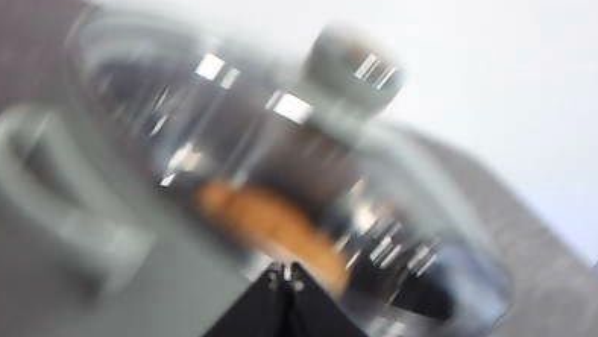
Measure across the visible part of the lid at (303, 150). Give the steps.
Physical size ≈ 24.2 cm
Edges: (126, 2), (501, 315)
Apparent size = √((501 − 126)² + (315 − 2)²) = 488 px
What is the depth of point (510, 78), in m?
1.18
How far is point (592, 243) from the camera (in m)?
1.64
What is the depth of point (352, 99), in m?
0.32
